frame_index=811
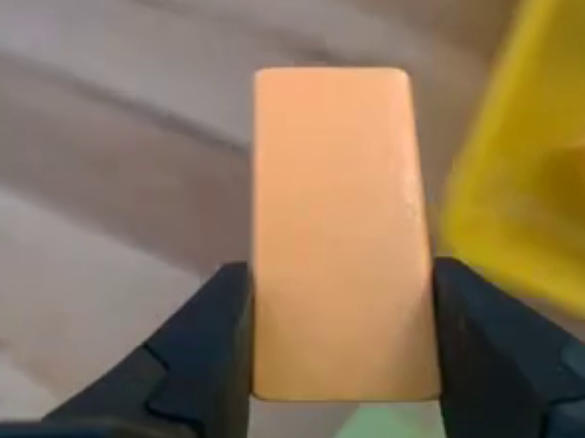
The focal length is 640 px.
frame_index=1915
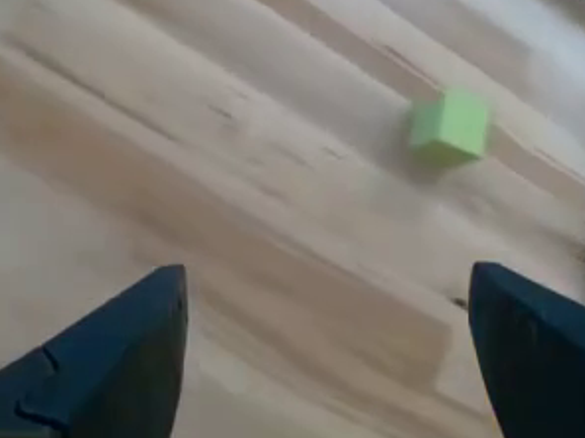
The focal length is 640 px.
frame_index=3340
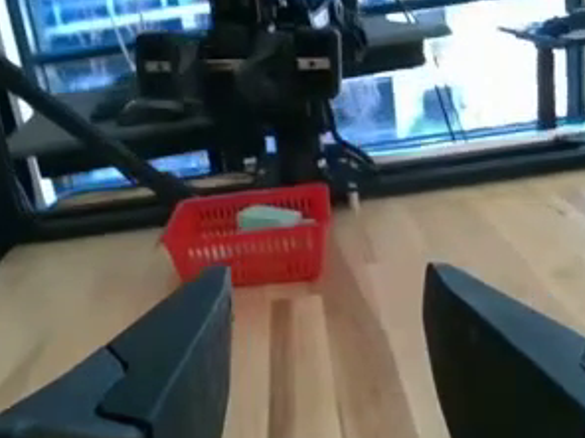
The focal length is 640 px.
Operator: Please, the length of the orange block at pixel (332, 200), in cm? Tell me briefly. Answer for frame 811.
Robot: Looks like 5.2 centimeters.
